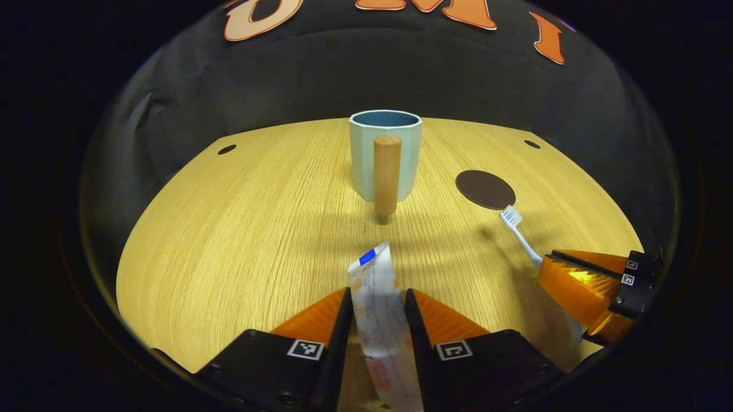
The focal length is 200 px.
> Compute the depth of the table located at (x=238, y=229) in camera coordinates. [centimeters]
24 cm.
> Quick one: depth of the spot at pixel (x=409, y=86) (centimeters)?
43 cm.
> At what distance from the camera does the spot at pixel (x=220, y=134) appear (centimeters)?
54 cm.
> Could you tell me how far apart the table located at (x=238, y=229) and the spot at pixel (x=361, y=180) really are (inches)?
8 in.
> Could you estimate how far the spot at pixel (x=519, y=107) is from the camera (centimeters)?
41 cm.
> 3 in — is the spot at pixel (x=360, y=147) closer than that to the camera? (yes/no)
No.
